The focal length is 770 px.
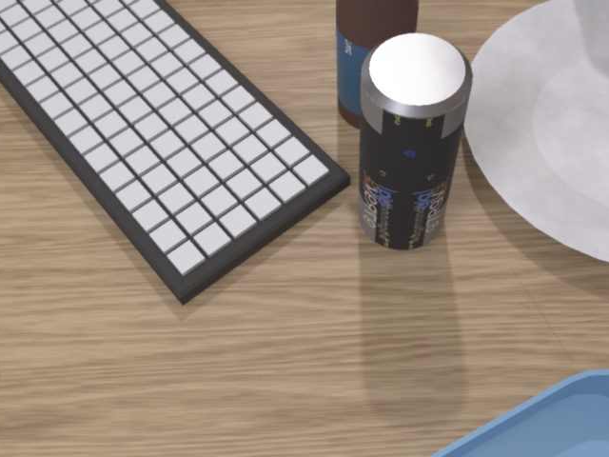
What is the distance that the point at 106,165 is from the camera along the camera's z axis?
0.487m

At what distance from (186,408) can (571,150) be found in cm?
28.8

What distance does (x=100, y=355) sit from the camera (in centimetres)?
43.9

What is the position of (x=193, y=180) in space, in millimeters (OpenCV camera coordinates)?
(-69, -30, 477)

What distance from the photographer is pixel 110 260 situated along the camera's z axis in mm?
471

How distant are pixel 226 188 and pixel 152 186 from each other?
0.151ft

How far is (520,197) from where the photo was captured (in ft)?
1.511

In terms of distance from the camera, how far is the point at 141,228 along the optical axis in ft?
1.524

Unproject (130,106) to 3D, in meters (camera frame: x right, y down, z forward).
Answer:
(-0.115, -0.081, 0.511)

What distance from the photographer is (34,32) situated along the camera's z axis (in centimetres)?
54.9

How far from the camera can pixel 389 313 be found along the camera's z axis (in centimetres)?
44.3

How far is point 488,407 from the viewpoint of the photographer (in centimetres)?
41.3

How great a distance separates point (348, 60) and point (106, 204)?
0.173 metres

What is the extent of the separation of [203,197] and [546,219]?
8.18 inches

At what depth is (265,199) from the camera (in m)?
0.468

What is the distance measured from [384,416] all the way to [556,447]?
0.090 m

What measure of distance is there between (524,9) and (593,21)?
0.051m

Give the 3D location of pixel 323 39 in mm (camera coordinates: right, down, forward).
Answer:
(13, -137, 557)
